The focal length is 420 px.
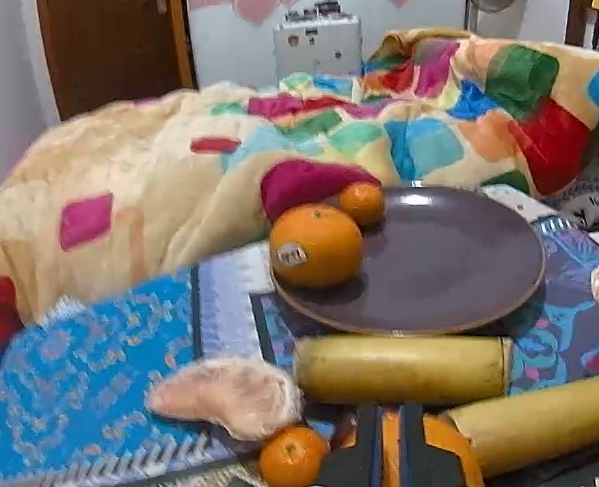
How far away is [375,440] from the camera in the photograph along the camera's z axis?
9.7 centimetres

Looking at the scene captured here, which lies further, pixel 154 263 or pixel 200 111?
pixel 200 111

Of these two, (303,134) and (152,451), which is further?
(303,134)

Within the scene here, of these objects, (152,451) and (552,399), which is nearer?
(552,399)

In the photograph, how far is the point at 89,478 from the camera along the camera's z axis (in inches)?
7.73

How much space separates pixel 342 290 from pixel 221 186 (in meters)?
0.296

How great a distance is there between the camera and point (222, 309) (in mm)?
300

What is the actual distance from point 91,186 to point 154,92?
2.142 metres

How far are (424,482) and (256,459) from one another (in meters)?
0.137

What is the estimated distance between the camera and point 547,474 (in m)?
0.148

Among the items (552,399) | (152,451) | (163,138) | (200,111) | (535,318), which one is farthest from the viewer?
(200,111)

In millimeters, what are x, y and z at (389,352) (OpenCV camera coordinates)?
(43, 53, 195)

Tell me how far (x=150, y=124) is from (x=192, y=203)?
0.415 m

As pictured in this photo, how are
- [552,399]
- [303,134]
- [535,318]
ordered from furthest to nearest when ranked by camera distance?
[303,134], [535,318], [552,399]

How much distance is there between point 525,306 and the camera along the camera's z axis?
9.73 inches

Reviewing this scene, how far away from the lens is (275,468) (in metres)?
0.165

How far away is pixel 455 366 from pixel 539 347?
78 millimetres

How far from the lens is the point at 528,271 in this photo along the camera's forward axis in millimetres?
248

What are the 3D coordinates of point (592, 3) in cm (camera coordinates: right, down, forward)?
(102.6, -100.2, 113.8)

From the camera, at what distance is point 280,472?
6.45 inches

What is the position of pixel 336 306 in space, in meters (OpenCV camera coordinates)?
(0.024, 0.040, 0.266)

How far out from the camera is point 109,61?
7.496ft

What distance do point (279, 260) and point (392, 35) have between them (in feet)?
3.345
